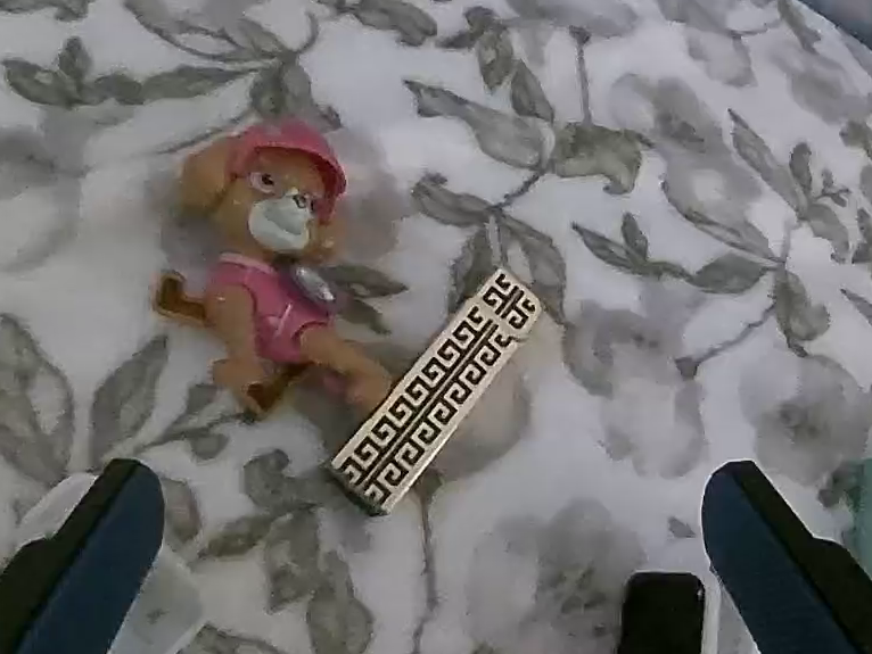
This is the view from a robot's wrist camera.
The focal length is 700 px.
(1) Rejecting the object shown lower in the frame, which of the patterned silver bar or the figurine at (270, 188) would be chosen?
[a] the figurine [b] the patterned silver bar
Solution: a
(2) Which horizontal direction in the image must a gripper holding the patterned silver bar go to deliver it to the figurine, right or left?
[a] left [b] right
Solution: a
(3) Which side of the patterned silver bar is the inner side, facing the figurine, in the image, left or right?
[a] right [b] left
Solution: b
